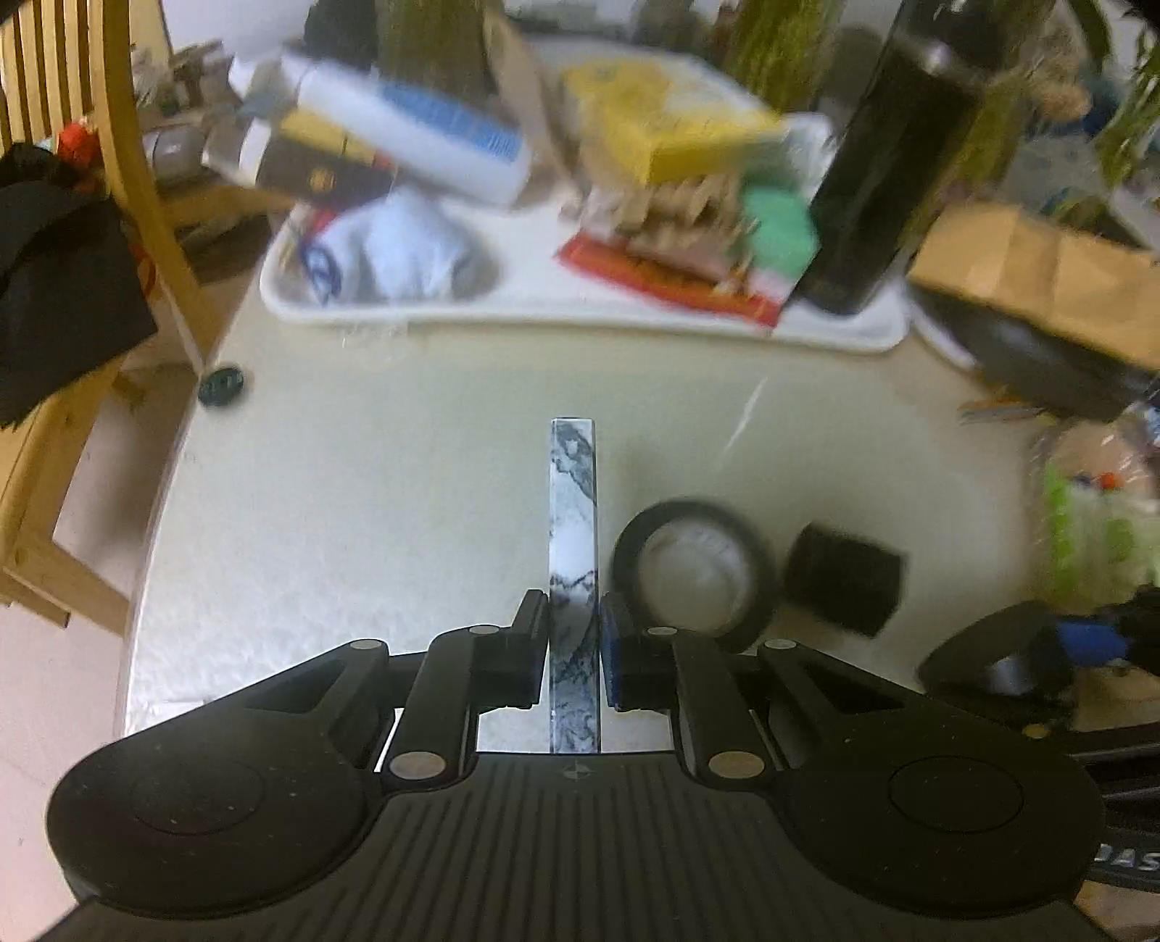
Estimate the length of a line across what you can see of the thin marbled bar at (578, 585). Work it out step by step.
Real size ≈ 1.4 cm
Endpoints: (549, 586), (597, 585)
Size in the image = sqrt((597 - 549)^2 + (586 - 585)^2) = 48 px
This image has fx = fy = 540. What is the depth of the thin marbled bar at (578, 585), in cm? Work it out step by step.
Depth = focal length * real size / size in the image = 540 * 1.4 / 48 = 15.8 cm
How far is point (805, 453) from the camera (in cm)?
26.9
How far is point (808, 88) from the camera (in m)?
0.275
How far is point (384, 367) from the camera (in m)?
0.268
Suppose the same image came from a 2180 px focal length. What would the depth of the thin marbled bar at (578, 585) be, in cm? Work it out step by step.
Depth = focal length * real size / size in the image = 2180 * 1.4 / 48 = 63.6 cm
